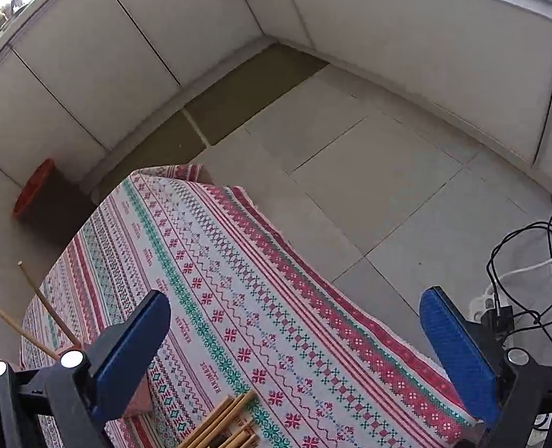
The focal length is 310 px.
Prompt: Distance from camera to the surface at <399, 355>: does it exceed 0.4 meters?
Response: No

